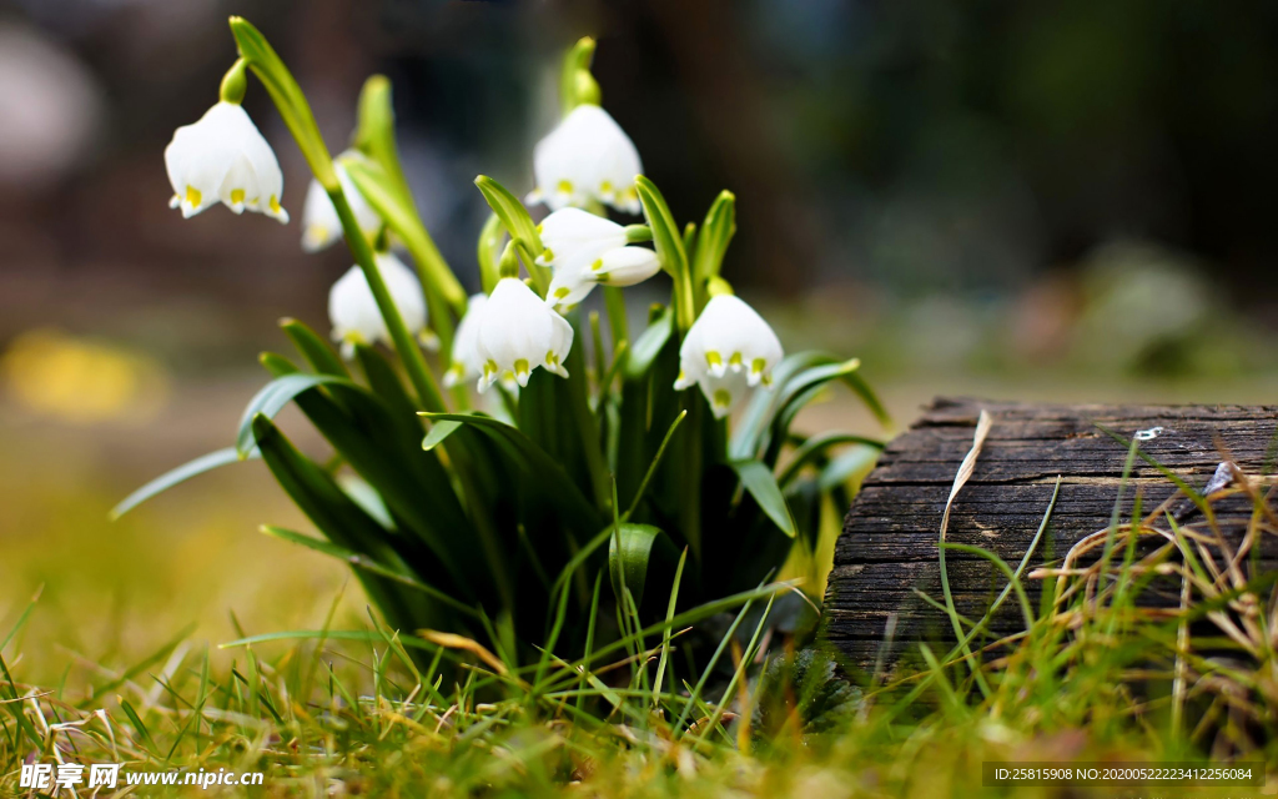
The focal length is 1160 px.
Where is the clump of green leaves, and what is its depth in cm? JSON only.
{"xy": [544, 440], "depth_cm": 25.6}
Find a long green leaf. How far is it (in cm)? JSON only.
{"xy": [340, 522], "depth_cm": 26.8}
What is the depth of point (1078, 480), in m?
0.233
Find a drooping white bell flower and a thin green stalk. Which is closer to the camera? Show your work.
Drooping white bell flower: at (224, 165), depth ≈ 22.9 cm
Thin green stalk: at (387, 307), depth ≈ 25.4 cm
Compare the depths: 22.9 < 25.4
Closer to the camera: drooping white bell flower
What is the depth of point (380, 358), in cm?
26.3
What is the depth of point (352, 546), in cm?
27.1
